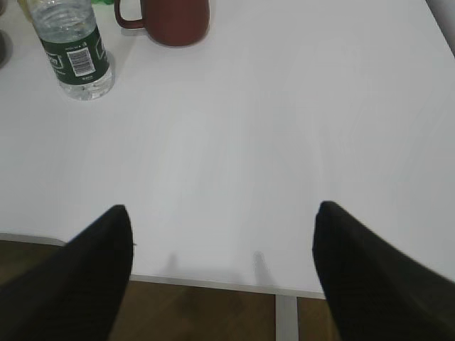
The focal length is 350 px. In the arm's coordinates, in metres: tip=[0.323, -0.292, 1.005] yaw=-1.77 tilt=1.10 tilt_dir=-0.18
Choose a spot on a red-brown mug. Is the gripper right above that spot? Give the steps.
Red-brown mug: at (175, 23)
Where the gripper would land: (231, 325)
Error right in the image ≈ -0.051 m
Error up in the image ≈ 0.292 m
Image right, in the arm's axes = (cos(yaw), sin(yaw)) = (cos(-1.77), sin(-1.77)) = (-0.198, -0.980)
Image up, in the arm's axes = (-sin(yaw), cos(yaw)) = (0.980, -0.198)
Move = error right · image right + error up · image up = -0.051 · (-0.198, -0.980) + 0.292 · (0.980, -0.198) = (0.296, -0.008) m
Target = tip + move = (0.323, -0.292) + (0.296, -0.008) = (0.619, -0.300) m
Distance to move = √(0.296² + (-0.008)²) = 0.296 m
Lined up (within 0.02 m)? 0.296 ≥ 0.02, so no
